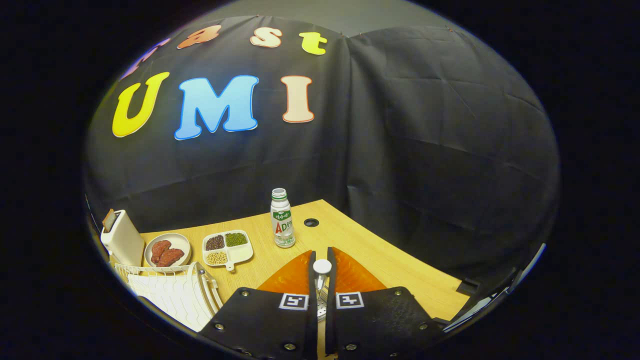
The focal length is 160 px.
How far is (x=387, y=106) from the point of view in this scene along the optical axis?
2.239 feet

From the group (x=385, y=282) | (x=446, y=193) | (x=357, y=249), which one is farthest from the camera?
(x=446, y=193)

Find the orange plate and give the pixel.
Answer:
[350,275]

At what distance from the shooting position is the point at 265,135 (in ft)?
2.145

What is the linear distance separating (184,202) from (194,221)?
0.111 meters

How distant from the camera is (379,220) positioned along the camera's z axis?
88.5 centimetres

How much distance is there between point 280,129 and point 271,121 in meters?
0.062

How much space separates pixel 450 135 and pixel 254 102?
85.8cm

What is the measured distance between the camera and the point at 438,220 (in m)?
0.633

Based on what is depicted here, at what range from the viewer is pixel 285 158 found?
2.448ft

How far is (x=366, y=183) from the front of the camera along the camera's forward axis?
87.9 centimetres

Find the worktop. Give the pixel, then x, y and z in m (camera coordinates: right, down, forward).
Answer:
(380,250), at (0.169, 0.221, 0.441)

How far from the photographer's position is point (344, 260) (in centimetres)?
11.4

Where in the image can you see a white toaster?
(121, 237)

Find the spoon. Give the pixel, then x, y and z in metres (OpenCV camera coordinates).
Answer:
[321, 267], at (-0.002, 0.067, 0.104)

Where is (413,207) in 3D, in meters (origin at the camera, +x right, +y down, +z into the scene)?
(0.443, 0.119, 0.728)

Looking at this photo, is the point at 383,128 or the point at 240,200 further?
the point at 383,128

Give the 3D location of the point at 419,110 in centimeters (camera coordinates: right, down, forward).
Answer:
(43.6, -40.0, 58.3)

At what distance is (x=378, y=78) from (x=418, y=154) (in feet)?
1.663

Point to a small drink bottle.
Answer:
(281, 218)

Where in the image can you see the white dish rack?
[175,290]

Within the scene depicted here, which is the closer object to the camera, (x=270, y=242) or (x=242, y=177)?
(x=270, y=242)

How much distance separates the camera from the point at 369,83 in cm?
69.2
